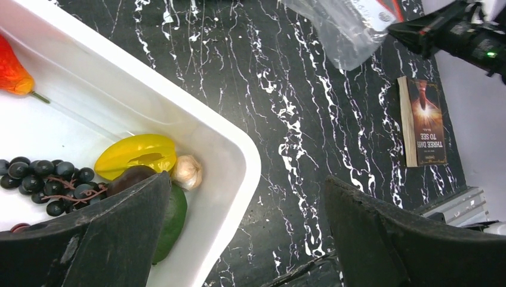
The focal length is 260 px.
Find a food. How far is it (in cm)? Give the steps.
Position in the image: (146, 149)
Endpoints: (96, 162), (174, 149)
Size in pixels = sqrt((174 - 96)^2 + (162 - 149)^2) = 79 px
True size ≈ 9.2 cm
Distance from the camera = focal length * true size / size in pixels = 260 * 9.2 / 79 = 30.3 cm
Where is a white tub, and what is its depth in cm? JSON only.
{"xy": [114, 98], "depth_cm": 31.0}
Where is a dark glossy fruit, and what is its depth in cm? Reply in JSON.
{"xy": [18, 171], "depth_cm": 27.6}
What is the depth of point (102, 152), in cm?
33.7
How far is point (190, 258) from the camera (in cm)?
26.2
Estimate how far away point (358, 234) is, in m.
0.100
